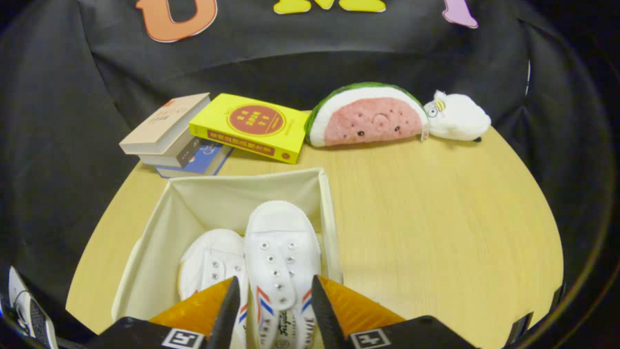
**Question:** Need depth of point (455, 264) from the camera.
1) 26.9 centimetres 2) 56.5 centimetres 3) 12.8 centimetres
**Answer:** 1

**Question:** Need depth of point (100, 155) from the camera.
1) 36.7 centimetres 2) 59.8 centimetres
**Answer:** 2

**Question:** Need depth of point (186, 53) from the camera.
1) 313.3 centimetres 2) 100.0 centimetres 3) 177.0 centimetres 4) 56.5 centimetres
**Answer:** 4

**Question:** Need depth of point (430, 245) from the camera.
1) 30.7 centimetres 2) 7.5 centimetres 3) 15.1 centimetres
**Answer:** 1

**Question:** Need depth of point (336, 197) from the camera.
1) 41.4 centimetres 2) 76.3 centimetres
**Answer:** 1

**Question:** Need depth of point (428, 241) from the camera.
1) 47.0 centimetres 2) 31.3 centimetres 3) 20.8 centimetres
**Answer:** 2

